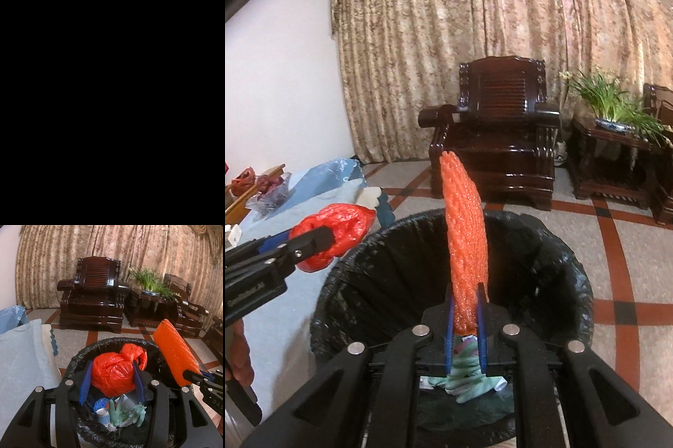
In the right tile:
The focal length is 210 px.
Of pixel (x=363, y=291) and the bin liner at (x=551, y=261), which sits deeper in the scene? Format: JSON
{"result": "pixel (x=363, y=291)"}

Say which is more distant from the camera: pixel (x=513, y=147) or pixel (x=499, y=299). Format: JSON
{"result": "pixel (x=513, y=147)"}

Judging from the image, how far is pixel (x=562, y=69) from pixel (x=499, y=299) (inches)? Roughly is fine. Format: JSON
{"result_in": 72}

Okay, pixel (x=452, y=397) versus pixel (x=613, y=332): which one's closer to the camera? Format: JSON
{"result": "pixel (x=452, y=397)"}

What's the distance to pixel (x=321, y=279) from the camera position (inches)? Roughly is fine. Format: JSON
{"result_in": 11}

